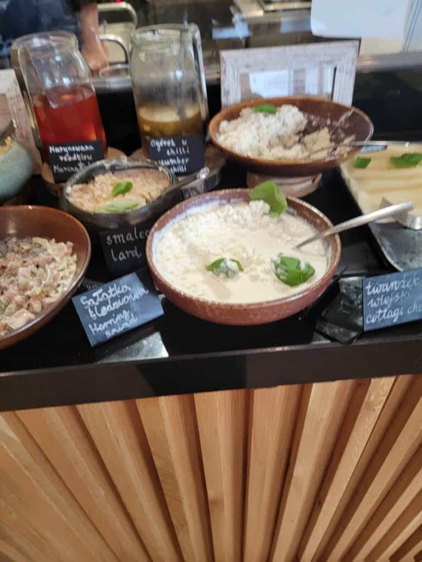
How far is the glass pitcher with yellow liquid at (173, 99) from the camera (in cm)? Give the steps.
Edges: (162, 24), (180, 176)
True size across the view ≈ 36.0 cm
Size in the image = sqrt((180 - 162)^2 + (176 - 24)^2) = 153 px
Focal length ≈ 440 px
Depth = focal length * true size / size in the image = 440 * 36.0 / 153 = 103.5 cm
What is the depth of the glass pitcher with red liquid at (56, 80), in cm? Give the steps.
Edges: (67, 32), (103, 153)
True size across the view ≈ 28.9 cm
Size in the image = sqrt((103 - 67)^2 + (153 - 32)^2) = 126 px
Depth = focal length * true size / size in the image = 440 * 28.9 / 126 = 100.9 cm
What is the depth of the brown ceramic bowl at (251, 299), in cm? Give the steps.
Edges: (145, 256), (340, 256)
True size across the view ≈ 30.4 cm
Size in the image = 340 - 145 = 195 px
Depth = focal length * true size / size in the image = 440 * 30.4 / 195 = 68.6 cm
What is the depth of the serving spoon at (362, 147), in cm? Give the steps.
Edges: (317, 149), (421, 142)
True size across the view ≈ 24.7 cm
Size in the image = sqrt((421 - 317)^2 + (149 - 142)^2) = 104 px
Depth = focal length * true size / size in the image = 440 * 24.7 / 104 = 104.5 cm
